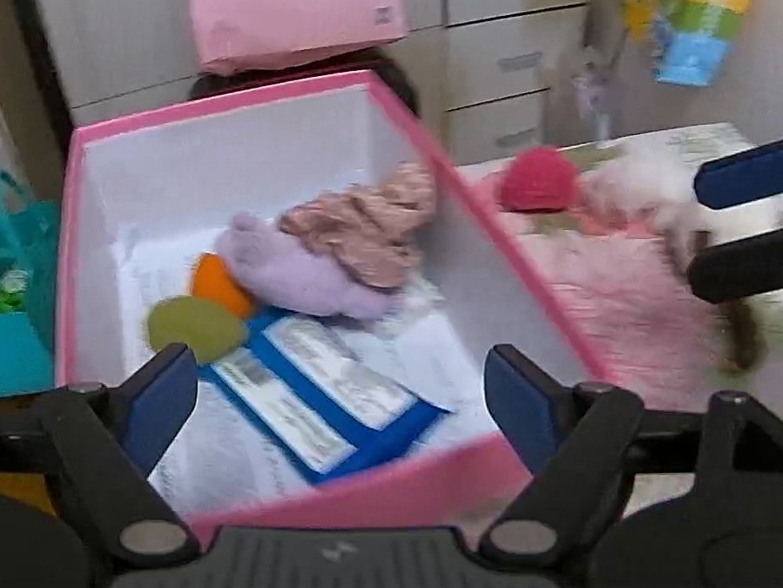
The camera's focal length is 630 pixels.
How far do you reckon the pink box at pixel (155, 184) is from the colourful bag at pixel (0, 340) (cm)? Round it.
62 cm.
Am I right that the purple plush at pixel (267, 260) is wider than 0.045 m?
No.
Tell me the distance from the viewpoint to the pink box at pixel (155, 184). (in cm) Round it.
43 cm.
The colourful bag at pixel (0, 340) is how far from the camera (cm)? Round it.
86 cm.
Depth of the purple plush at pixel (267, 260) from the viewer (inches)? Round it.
13 in.
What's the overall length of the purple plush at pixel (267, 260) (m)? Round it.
0.10 m.
